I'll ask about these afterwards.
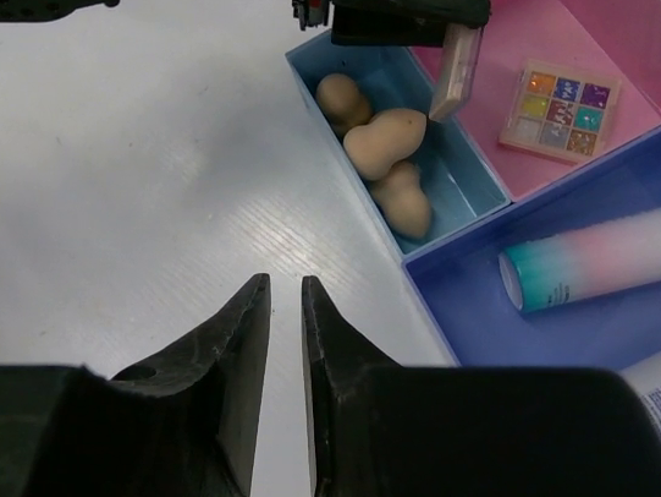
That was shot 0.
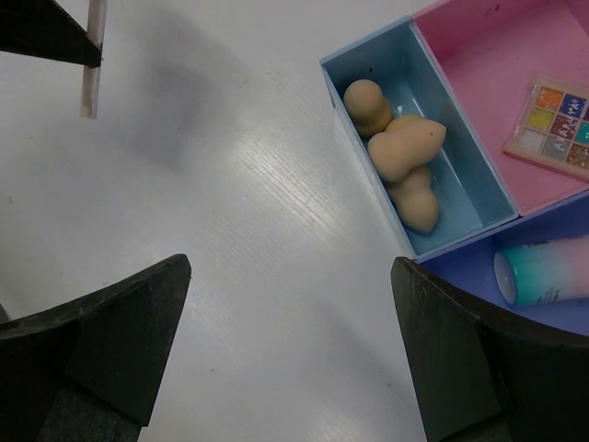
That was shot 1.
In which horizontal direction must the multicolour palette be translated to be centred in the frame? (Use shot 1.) left
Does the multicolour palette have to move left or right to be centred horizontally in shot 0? left
